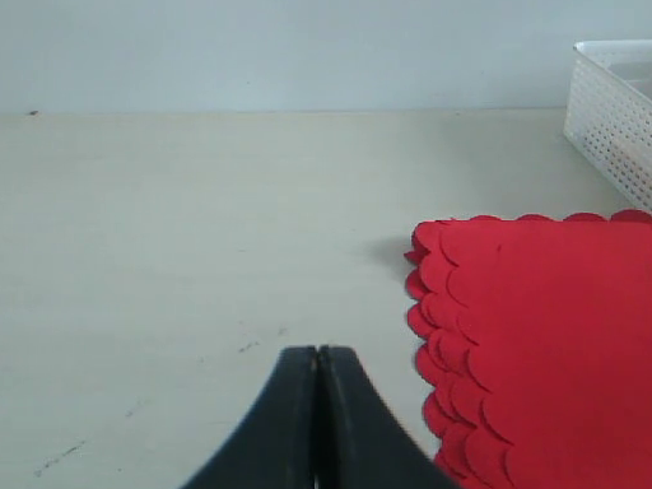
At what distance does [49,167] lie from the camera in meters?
0.570

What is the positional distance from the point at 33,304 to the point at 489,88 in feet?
1.655

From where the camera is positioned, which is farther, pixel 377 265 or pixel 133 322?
pixel 377 265

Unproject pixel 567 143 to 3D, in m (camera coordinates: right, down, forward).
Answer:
(0.240, -0.101, 0.630)

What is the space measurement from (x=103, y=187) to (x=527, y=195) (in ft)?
1.211

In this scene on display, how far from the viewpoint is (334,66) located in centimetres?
65.5

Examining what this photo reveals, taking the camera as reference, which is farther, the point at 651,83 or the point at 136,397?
the point at 651,83

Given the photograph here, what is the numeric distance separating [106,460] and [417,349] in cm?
18.9

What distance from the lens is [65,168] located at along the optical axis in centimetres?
56.9

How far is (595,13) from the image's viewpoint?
644 millimetres

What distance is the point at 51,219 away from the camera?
1.651 ft

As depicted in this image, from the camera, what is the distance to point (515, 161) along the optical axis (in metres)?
0.599

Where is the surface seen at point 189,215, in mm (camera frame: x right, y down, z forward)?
(-112, -24, 512)

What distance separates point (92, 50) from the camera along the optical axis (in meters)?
0.624

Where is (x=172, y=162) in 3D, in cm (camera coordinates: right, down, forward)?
(-14.4, -7.7, 58.4)

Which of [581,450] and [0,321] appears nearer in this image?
[581,450]

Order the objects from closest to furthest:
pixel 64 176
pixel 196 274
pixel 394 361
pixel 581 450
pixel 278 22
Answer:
pixel 581 450, pixel 394 361, pixel 196 274, pixel 64 176, pixel 278 22

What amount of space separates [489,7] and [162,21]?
12.88 inches

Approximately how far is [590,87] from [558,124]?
0.083 meters

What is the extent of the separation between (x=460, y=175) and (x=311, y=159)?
139 mm

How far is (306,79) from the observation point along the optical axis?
0.662 metres

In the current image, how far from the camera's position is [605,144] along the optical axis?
0.573 metres

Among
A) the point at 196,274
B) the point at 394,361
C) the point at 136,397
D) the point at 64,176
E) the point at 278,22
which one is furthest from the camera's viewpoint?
the point at 278,22
